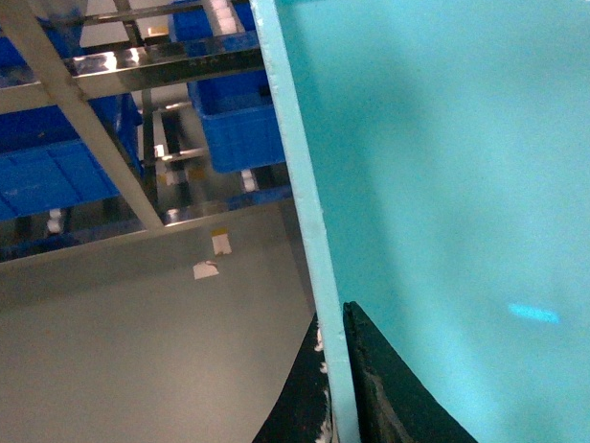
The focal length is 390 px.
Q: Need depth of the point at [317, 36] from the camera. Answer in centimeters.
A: About 18.5 cm.
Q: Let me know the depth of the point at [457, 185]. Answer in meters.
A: About 0.180 m.
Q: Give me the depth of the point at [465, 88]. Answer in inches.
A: About 7.3 in.
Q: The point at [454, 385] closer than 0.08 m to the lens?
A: No.
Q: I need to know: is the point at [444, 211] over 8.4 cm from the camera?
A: Yes.
